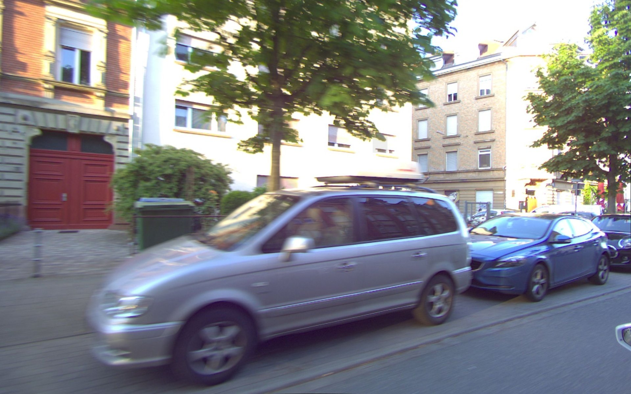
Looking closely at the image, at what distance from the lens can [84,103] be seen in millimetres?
12054

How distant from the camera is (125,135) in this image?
1275 cm

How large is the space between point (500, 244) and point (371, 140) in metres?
3.12

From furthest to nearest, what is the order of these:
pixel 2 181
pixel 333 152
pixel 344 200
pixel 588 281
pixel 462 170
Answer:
pixel 462 170
pixel 333 152
pixel 2 181
pixel 588 281
pixel 344 200

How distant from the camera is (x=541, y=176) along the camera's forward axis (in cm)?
2864

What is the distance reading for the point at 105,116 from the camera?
12.4 metres

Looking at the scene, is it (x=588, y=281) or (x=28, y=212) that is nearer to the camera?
(x=588, y=281)

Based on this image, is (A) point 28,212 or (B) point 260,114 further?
(A) point 28,212

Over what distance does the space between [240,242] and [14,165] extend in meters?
12.6

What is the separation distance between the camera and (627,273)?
773 centimetres

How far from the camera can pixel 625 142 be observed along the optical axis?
1136 centimetres

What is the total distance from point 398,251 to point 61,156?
1346 cm

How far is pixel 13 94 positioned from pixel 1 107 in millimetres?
582

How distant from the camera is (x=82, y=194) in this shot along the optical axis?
12.4m

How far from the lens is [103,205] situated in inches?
500

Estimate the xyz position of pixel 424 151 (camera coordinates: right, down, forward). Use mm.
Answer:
(11497, -4961, 34996)

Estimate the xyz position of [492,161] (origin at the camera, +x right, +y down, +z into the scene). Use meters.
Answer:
(16.62, -3.45, 30.80)

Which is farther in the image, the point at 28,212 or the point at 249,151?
the point at 28,212

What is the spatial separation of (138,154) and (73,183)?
3.88m

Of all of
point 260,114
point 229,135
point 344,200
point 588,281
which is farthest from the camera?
point 229,135

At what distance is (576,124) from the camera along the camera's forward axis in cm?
1222

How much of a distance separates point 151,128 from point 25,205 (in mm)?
5014

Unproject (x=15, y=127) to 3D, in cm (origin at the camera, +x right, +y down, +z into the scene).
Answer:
(-1034, -238, 1109)
